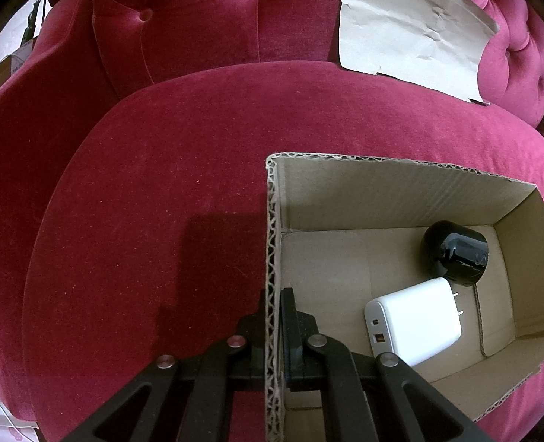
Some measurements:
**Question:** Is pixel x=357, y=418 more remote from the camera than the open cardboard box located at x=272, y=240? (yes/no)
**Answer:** no

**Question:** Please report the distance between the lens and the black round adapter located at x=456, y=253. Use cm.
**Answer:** 9.9 cm

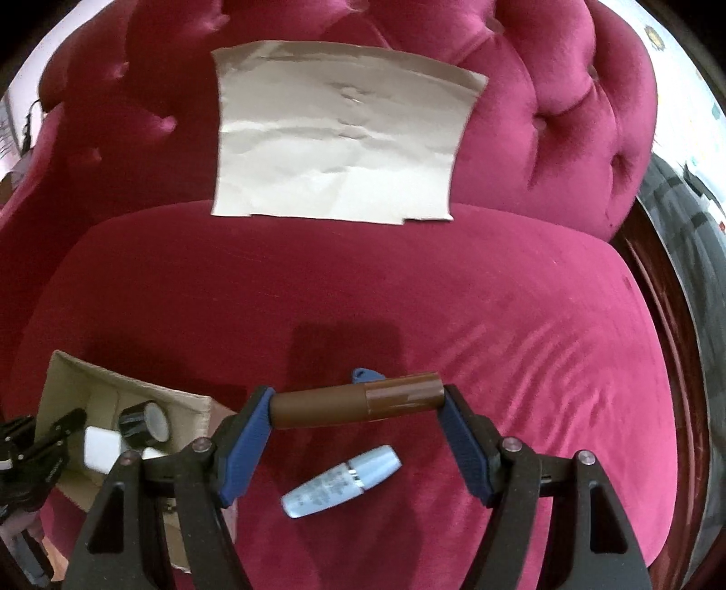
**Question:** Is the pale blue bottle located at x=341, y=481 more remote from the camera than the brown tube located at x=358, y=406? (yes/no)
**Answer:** yes

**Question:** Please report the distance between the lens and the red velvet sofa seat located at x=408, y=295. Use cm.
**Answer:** 26.5 cm

